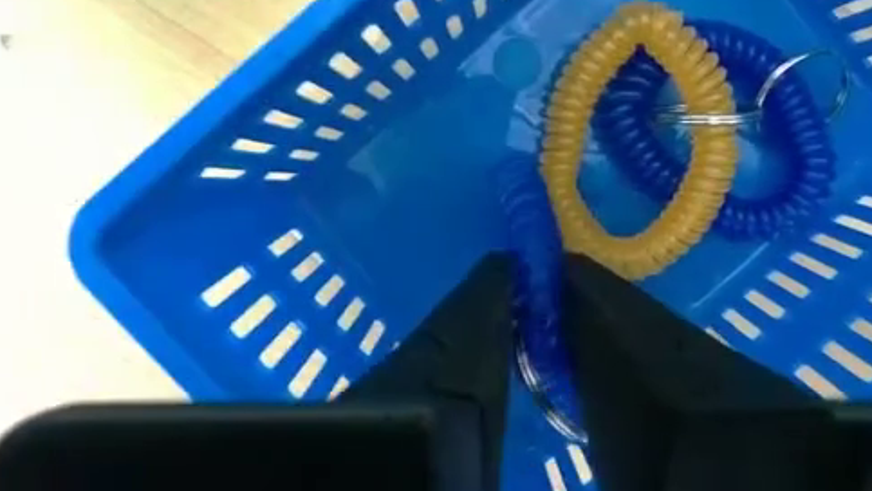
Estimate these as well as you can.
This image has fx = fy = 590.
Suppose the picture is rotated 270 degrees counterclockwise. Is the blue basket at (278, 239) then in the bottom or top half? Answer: top
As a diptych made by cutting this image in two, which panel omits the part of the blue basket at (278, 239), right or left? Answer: right
